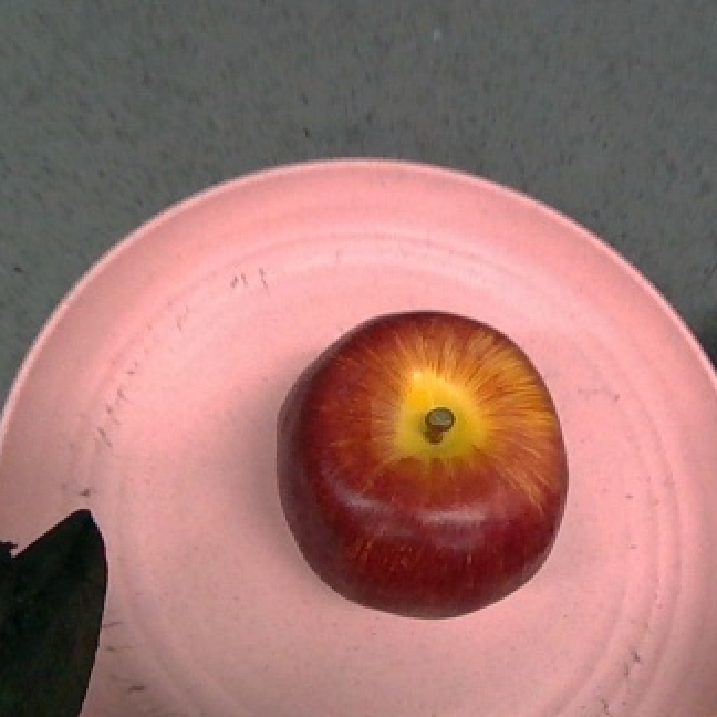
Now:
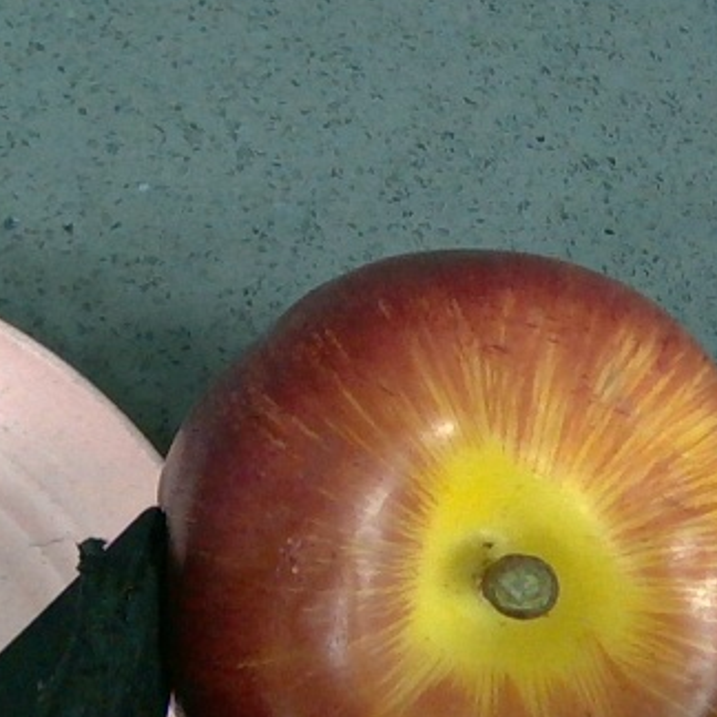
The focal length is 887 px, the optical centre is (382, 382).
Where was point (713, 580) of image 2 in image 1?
moved
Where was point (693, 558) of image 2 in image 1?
moved
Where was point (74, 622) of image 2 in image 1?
on the gripper
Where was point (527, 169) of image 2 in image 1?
out of view
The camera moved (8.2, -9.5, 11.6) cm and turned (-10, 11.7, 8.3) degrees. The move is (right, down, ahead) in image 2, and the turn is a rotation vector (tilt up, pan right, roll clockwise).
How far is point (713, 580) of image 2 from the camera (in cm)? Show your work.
Same point in image 1: it moved, so can't triangulate
Depth by eye ≈ 8.3 cm
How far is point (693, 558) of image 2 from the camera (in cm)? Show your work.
Same point in image 1: it moved, so can't triangulate
Depth by eye ≈ 8.3 cm
